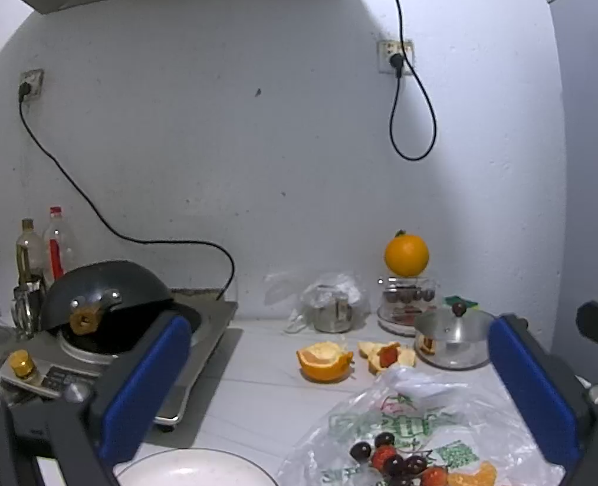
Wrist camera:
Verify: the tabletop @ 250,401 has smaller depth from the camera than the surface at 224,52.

yes

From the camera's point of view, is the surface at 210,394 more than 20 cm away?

yes

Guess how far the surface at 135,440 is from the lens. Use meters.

0.077 m.

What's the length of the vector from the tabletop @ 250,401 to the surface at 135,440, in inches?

It's about 19.0 in.

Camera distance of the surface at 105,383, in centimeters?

The surface at 105,383 sits about 7.9 cm away.

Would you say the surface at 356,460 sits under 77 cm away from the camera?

yes

